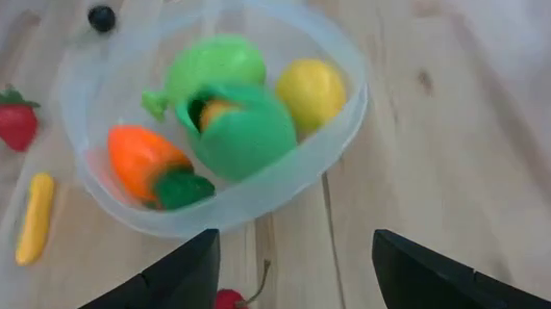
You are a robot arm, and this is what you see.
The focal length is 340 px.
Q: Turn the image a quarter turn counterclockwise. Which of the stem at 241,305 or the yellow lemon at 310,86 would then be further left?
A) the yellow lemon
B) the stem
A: A
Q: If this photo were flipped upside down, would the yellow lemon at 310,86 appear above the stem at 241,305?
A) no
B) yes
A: A
